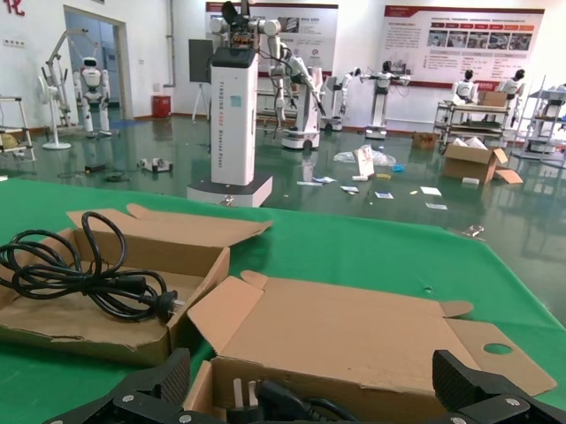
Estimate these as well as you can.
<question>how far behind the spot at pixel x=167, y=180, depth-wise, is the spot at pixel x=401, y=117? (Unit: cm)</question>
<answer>About 258 cm.</answer>
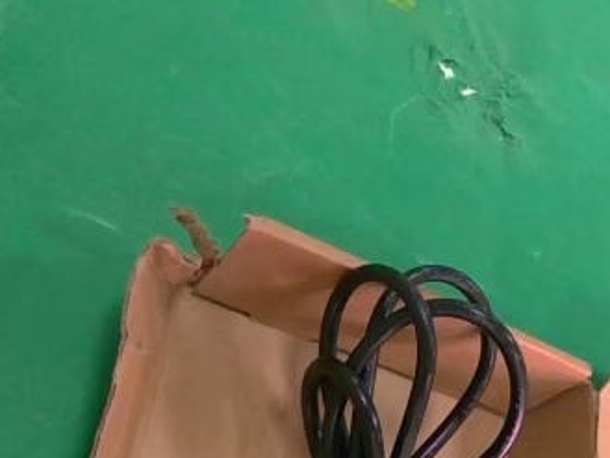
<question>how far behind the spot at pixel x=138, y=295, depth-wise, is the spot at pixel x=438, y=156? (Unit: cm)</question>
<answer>About 16 cm.</answer>
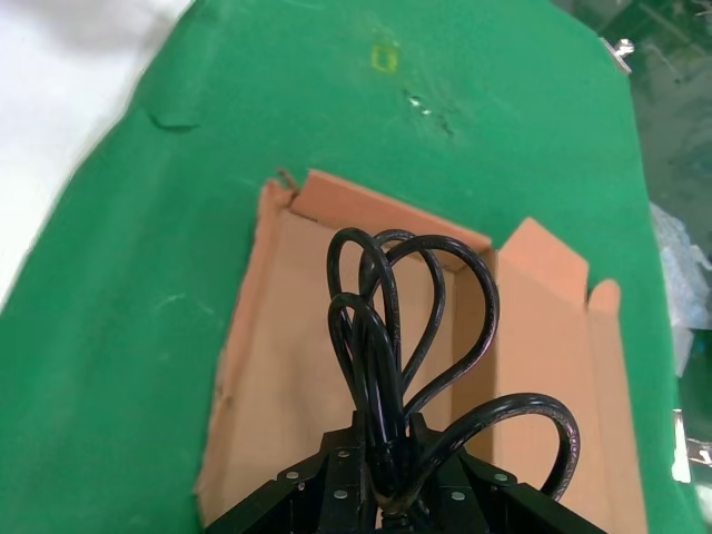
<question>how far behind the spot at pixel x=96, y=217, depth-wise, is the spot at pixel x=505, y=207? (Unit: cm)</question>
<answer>About 19 cm.</answer>
